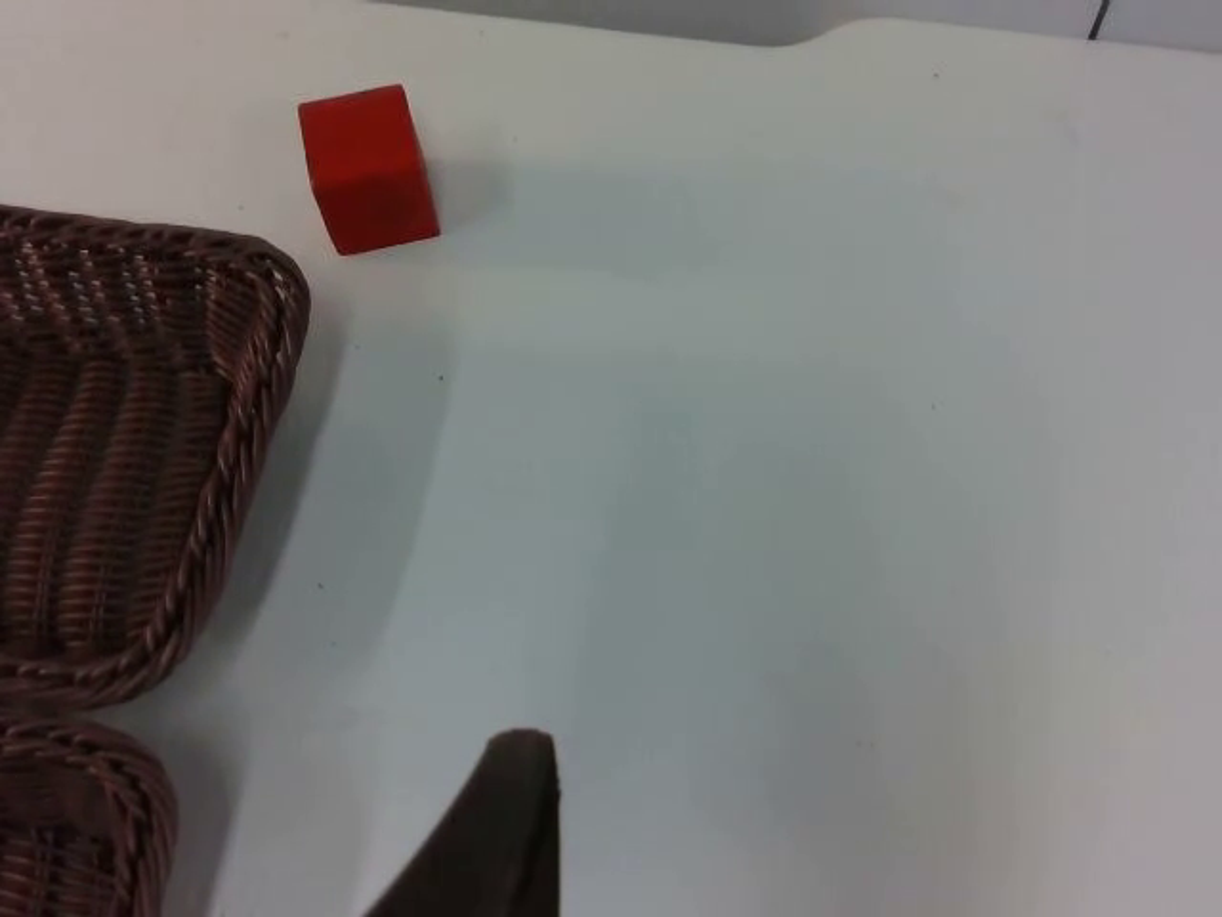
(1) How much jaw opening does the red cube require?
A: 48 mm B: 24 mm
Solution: A
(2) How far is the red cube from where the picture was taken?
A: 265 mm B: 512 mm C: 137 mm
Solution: B
